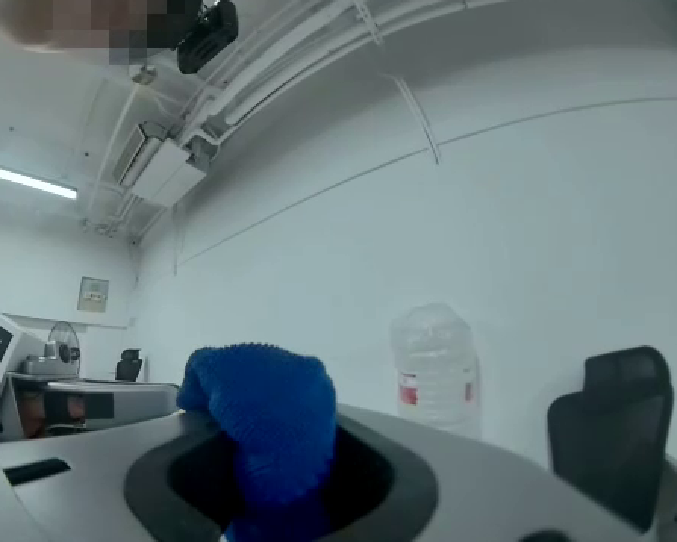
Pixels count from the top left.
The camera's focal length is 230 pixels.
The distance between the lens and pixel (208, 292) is 1639 millimeters.
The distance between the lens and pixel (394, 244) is 1029 millimeters.
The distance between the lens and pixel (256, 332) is 1294 millimeters.
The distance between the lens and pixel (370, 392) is 914 millimeters.
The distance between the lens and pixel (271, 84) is 1105 millimeters.
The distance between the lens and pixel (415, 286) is 944 millimeters.
